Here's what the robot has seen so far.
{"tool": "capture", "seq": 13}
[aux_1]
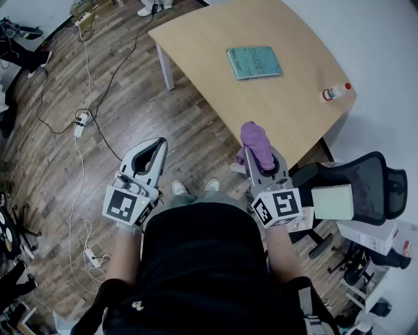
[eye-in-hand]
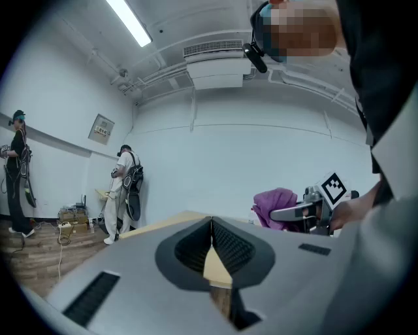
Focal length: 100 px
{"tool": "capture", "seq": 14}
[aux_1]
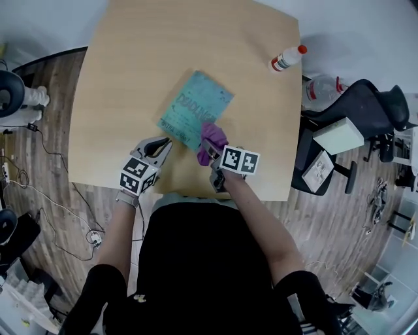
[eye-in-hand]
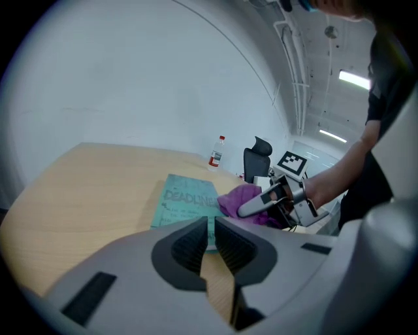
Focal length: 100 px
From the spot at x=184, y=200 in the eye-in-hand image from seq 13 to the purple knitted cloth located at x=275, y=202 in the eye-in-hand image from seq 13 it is 5 feet.
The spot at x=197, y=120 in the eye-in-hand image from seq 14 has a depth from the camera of 3 feet.
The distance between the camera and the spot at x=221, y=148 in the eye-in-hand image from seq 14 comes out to 2 feet.
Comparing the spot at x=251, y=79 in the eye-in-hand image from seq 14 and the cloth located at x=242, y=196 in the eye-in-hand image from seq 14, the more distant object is the spot at x=251, y=79 in the eye-in-hand image from seq 14.
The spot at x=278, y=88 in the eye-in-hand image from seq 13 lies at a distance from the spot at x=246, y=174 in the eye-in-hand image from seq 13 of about 6 feet.
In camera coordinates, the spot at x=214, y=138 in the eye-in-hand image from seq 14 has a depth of 4 feet.
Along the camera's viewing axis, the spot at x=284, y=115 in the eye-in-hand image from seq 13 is 4 feet out.
